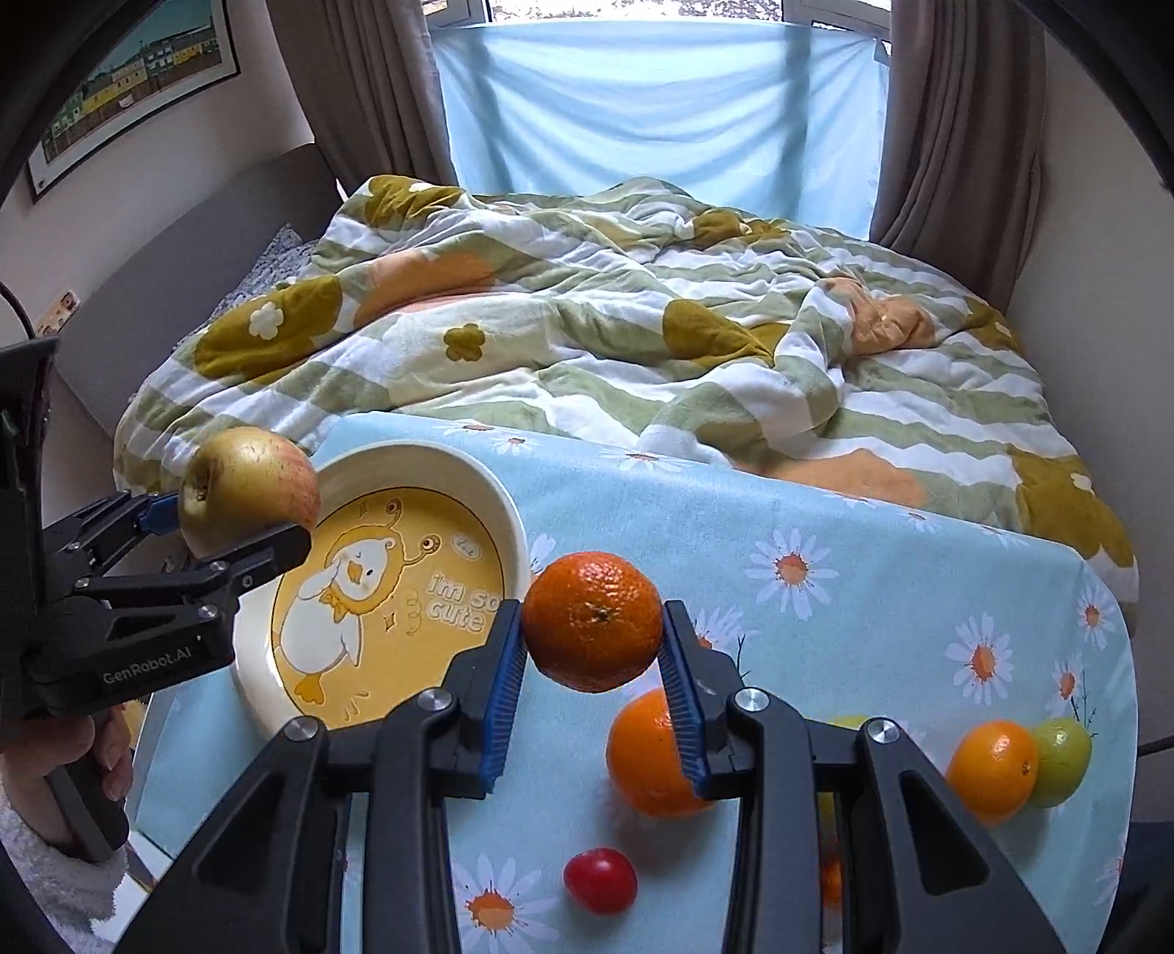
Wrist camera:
If a scanner moves across this frame right to left, which of the apple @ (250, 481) or the orange @ (588, 610) gets scanned earlier?
The orange.
Suppose a hand passes sideways just in front of the lens, blocking the apple earlier than the orange @ (588, 610). From which side, left or right, did it enter?
Left.
On a centred gripper, which side is a bumper pad against the light blue daisy cloth @ (841, 604) least needed, right or left?
Left.
